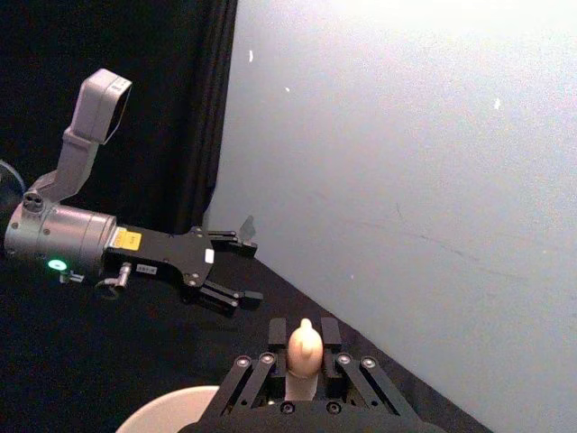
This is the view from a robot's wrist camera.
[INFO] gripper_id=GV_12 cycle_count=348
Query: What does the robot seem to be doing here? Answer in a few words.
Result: Holding a small object in its gripper
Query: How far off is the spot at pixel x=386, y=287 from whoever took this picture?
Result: about 0.521 m
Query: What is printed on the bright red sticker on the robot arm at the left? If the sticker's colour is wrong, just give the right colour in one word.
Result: Yellow
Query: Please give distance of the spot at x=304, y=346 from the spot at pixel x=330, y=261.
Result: about 0.475 m
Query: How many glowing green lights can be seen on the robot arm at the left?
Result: There is one glowing green light on the arm.
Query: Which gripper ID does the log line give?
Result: The log line gives the gripper ID as GV_12.
